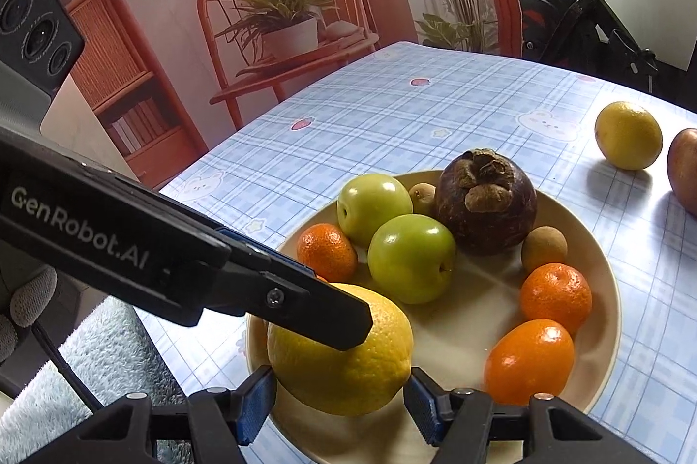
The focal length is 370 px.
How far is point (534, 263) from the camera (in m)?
0.171
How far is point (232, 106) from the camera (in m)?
0.831
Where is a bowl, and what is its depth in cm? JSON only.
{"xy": [456, 331], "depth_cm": 18.1}
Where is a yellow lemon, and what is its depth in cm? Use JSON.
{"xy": [355, 381], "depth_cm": 12.1}
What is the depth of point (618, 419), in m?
0.123
